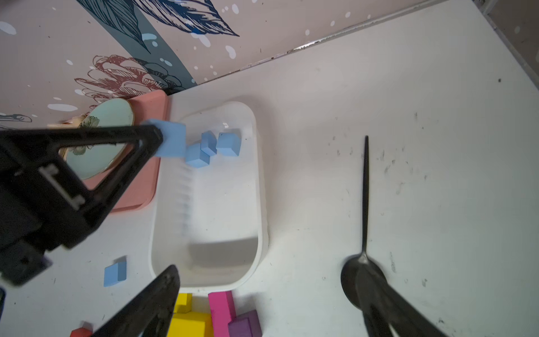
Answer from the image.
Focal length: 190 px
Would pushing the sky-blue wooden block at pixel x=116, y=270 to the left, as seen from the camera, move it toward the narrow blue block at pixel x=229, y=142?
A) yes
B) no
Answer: B
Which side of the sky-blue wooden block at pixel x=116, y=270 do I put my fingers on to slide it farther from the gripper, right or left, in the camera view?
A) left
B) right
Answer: B
